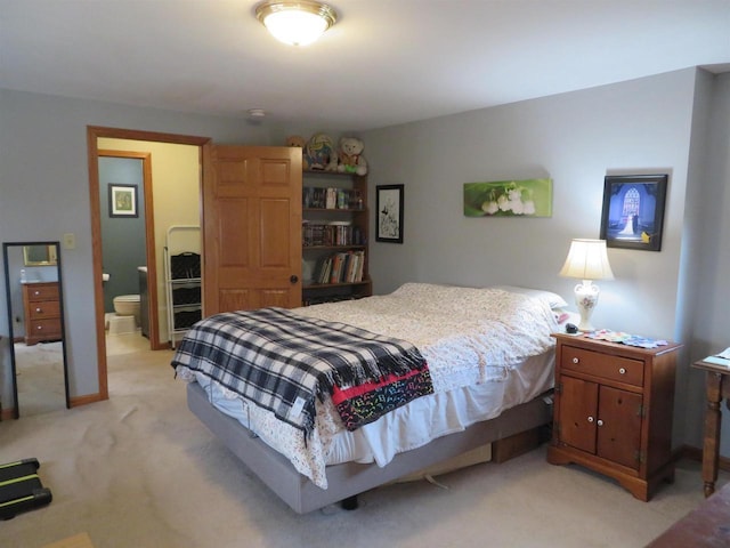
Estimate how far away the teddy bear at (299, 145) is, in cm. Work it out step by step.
Edges: (287, 137), (308, 167)
True size: about 32.4 cm
Size in pixels = sqrt((308 - 287)^2 + (167 - 137)^2) = 37 px
Focal length: about 510 px
Depth = focal length * true size / size in pixels = 510 * 32.4 / 37 = 446.6 cm
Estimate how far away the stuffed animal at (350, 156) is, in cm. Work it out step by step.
Edges: (352, 136), (352, 173)
True size: about 35.1 cm
Size in pixels = 173 - 136 = 37 px
Depth = focal length * true size / size in pixels = 510 * 35.1 / 37 = 483.8 cm
